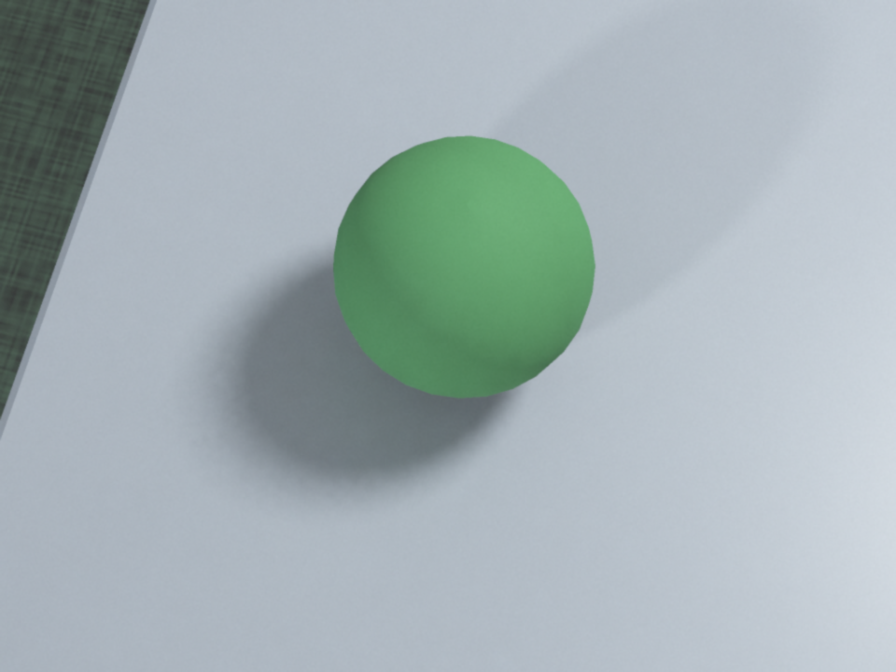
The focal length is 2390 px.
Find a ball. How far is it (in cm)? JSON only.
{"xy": [464, 267], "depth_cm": 49.1}
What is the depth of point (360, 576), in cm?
51.7
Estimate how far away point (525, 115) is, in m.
0.569
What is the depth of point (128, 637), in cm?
50.8
